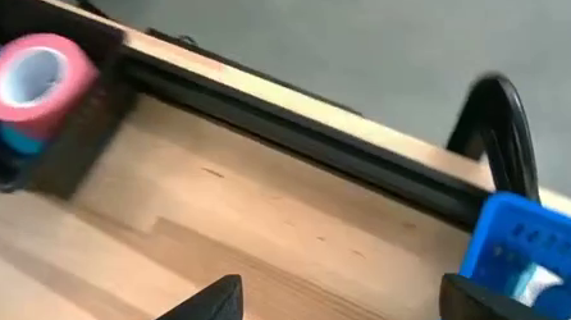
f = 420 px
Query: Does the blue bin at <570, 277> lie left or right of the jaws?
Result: Right.
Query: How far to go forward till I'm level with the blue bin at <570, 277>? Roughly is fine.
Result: Approximately 3 inches.
